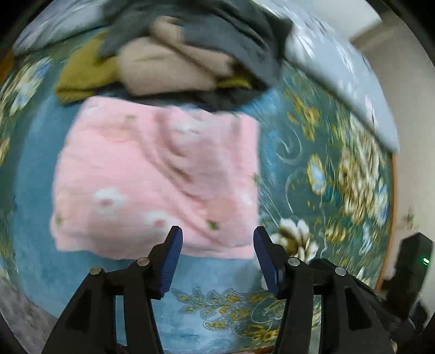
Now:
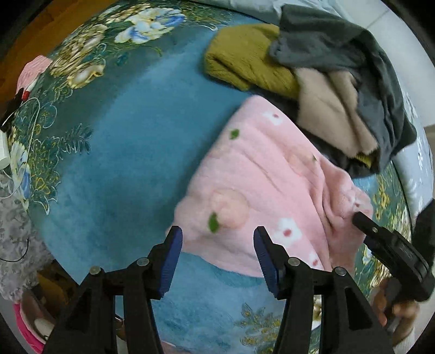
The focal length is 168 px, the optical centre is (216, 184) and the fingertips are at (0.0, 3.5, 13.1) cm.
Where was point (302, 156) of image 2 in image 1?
[116, 124]
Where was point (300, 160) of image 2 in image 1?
[116, 128]
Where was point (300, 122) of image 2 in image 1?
[134, 92]
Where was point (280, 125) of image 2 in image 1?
[92, 112]
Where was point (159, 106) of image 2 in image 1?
[42, 150]
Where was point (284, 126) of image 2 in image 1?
[97, 110]
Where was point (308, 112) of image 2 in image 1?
[131, 78]
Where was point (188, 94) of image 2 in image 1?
[55, 127]
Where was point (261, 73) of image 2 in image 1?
[93, 76]
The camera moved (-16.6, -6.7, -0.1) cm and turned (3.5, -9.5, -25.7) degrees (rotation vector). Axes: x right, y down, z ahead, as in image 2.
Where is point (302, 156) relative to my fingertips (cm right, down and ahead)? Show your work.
Match in image 1: (116, 124)
Lens distortion: too large to triangulate
Depth ≈ 20.9 cm
Right of the camera ≈ 11.9 cm
Down from the camera ≈ -3.9 cm
From the fingertips = (right, down, depth) − fingertips = (11.9, -3.9, 20.9) − (0.0, 3.5, 13.1) = (11.9, -7.4, 7.8) cm
Would closing now pinch that exact spot? no
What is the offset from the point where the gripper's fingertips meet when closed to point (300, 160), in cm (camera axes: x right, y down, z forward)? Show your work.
Match in image 1: (116, 128)
Lens distortion: too large to triangulate
Depth ≈ 21.1 cm
Right of the camera ≈ 11.5 cm
Down from the camera ≈ -3.4 cm
From the fingertips = (right, down, depth) − fingertips = (11.5, -3.4, 21.1) − (0.0, 3.5, 13.1) = (11.5, -6.9, 8.0) cm
Would closing now pinch that exact spot? no
